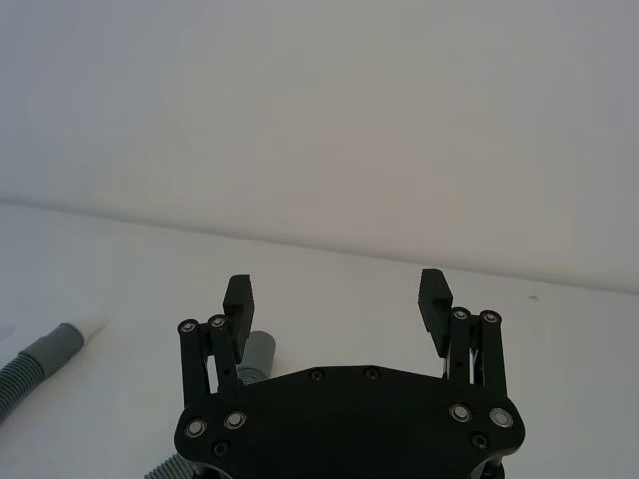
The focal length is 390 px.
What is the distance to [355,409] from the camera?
10.9 cm

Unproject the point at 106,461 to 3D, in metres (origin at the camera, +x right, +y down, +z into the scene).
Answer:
(-0.147, 0.153, 0.266)

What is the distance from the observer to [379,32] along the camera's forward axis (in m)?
0.392

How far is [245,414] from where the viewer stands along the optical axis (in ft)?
0.358

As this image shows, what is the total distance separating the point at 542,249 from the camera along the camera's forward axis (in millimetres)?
471

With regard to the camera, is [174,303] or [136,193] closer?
[174,303]

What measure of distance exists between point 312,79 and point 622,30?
0.294 metres

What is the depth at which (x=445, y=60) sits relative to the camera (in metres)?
0.391

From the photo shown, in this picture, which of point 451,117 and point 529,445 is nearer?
point 529,445

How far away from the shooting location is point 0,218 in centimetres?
55.1

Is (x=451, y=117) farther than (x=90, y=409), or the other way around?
(x=451, y=117)

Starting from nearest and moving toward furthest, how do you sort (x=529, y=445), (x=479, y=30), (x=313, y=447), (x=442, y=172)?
1. (x=313, y=447)
2. (x=529, y=445)
3. (x=479, y=30)
4. (x=442, y=172)

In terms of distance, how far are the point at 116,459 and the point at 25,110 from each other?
501mm

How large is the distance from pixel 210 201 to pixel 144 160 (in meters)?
0.105

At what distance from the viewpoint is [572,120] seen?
1.299 ft

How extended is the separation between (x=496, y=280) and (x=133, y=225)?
19.16 inches

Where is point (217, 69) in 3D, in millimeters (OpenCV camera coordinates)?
(-120, -196, 449)

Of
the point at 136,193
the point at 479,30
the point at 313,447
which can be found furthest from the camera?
the point at 136,193

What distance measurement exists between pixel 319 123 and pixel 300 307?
21.0 cm

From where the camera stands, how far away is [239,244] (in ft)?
1.722

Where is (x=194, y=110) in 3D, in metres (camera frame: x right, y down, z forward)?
(-0.157, -0.159, 0.482)

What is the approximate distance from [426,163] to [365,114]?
0.292 ft

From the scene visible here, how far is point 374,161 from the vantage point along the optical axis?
459mm
